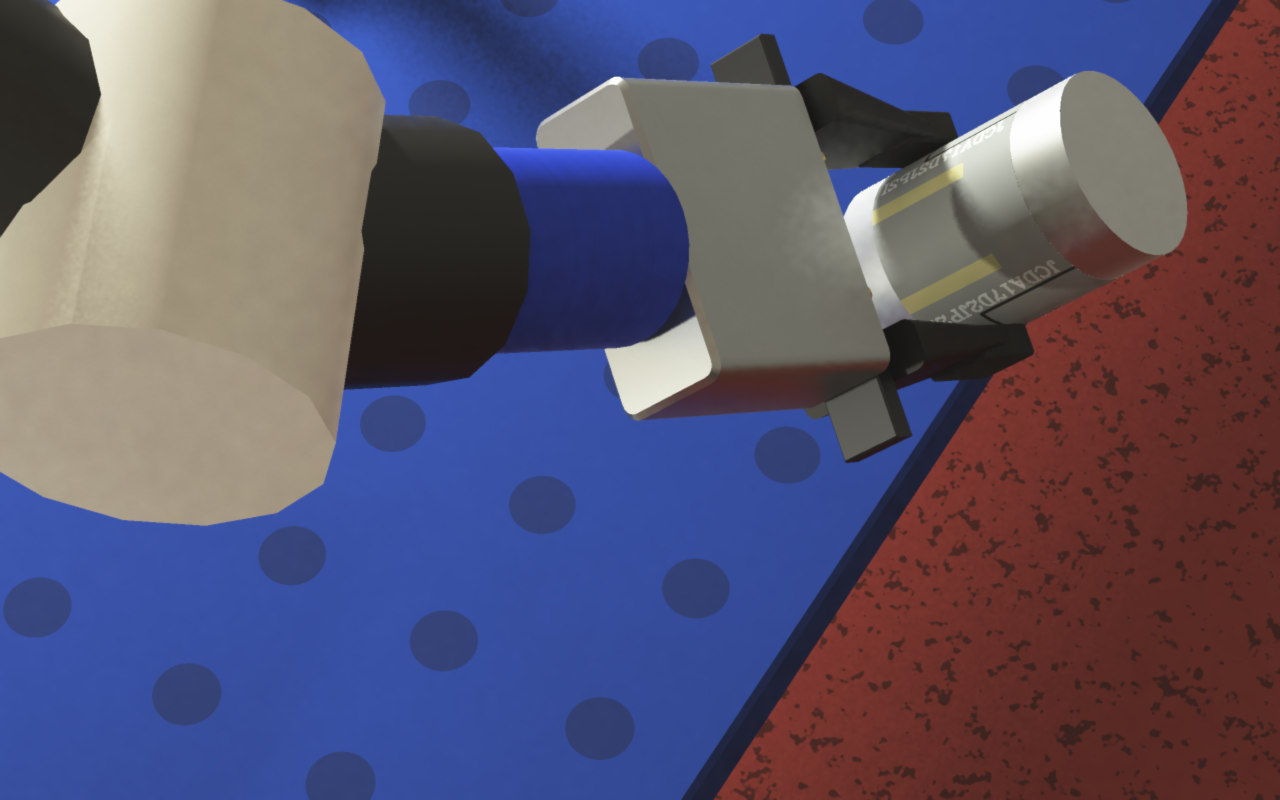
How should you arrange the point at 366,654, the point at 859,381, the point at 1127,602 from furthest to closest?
the point at 1127,602
the point at 366,654
the point at 859,381

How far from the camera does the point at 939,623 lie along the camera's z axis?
192.8cm

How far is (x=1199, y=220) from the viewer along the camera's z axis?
207.5 centimetres

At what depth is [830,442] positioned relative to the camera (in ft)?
3.31

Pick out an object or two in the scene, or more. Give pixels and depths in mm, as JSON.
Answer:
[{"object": "bottle", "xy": [1023, 210], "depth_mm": 789}]

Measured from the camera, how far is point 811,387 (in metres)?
0.75

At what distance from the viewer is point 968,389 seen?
3.372ft

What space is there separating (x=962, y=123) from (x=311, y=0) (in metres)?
0.21

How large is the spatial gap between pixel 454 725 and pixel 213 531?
0.316 ft

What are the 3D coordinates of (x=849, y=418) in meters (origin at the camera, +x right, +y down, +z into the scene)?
(0.048, 0.004, 0.771)

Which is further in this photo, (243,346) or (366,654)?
(366,654)

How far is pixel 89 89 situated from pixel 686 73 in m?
0.49

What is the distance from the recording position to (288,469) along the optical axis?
24.40 inches

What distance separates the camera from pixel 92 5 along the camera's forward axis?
24.55 inches

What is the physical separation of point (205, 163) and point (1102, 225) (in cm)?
25.8

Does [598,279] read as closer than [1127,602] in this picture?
Yes

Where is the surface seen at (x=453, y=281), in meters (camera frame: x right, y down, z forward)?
(-0.036, -0.023, 0.651)

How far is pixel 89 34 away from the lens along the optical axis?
2.033 ft
